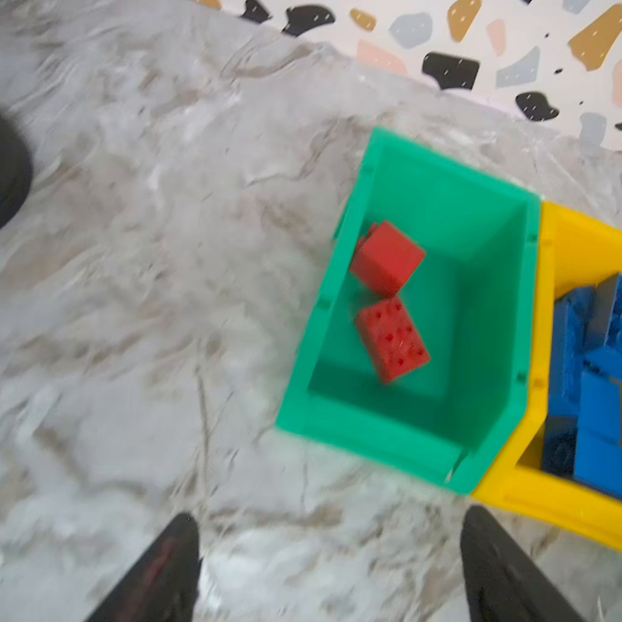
Q1. Imagine wiping the image blank with a sideways stroke beginning at the left border. Does the blue brick near (619, 333) vanish ahead of the centre point?
A1. no

Q2. If a camera held a short fixed distance away must tile images to capture a whole object, which of the green bin near (472, 371) or the blue brick near (619, 333) would need fewer tiles?
A2. the blue brick

Q3. If the image were flipped so that left becomes right, which side of the blue brick near (619, 333) would the red lego near (391, 338) be on, left or right?
A3. right

Q4. If the image centre were the origin and the x-axis pointed left, would the green bin near (472, 371)'s x value be positive or negative?
A4. negative

Q5. If someone wrote a minus sign in front of their answer for the length of the red lego near (391, 338) minus the length of the green bin near (472, 371), did they err?
A5. no

